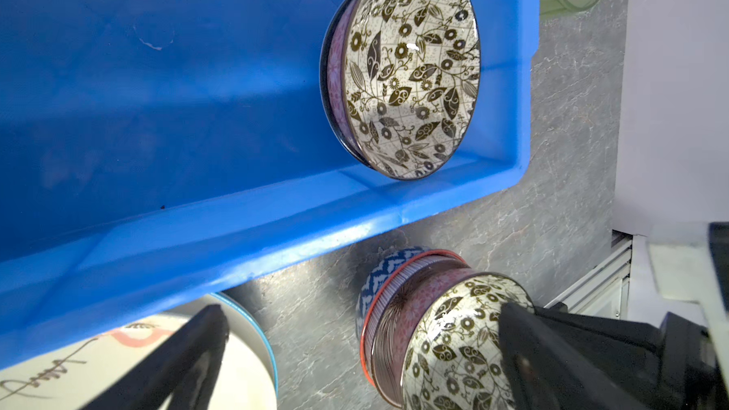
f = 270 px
Operator: Current distance from fingertips to the leaf-patterned bowl at (404,55) in centimetres? Roughly is fine.
Robot: Close to 17 cm.
